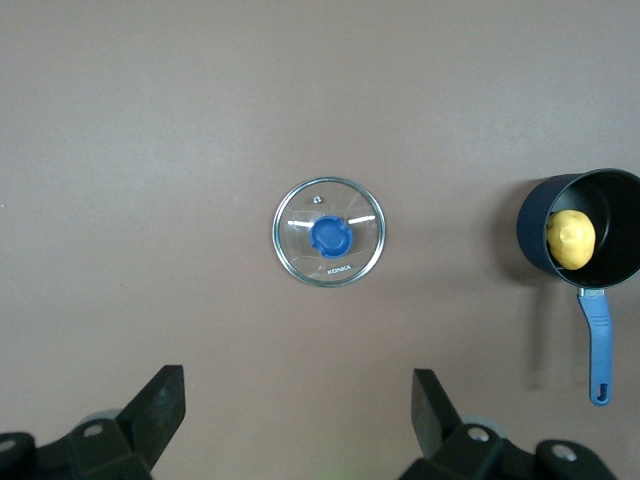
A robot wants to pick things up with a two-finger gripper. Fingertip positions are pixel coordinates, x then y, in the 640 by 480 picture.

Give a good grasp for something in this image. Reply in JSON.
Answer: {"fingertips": [[306, 247], [354, 223]]}

